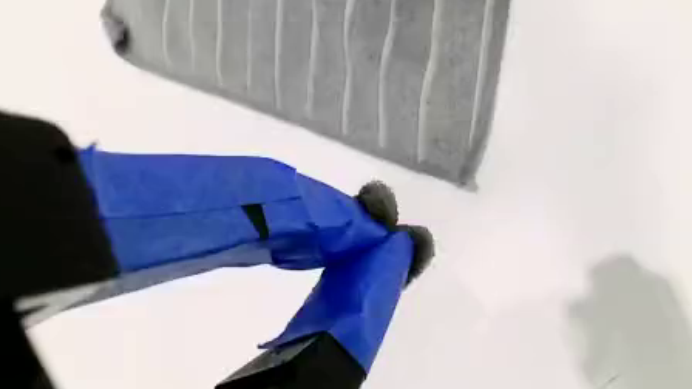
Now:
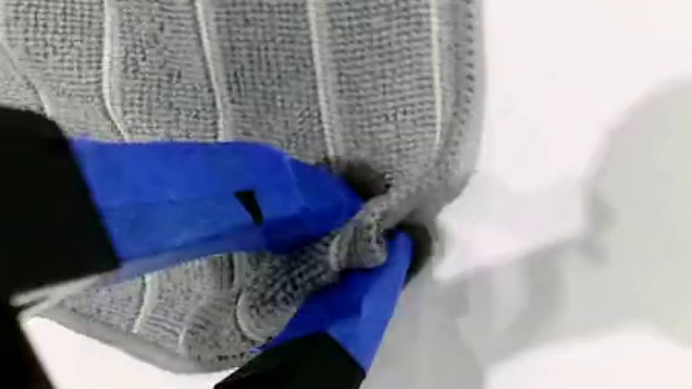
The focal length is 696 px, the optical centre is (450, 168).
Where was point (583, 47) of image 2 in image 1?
out of view
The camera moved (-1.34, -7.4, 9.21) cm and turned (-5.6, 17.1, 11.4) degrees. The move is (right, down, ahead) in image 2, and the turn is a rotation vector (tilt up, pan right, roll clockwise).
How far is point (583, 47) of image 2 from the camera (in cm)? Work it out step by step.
Match in image 1: out of view, so can't triangulate
Depth by eye ≈ 13.8 cm
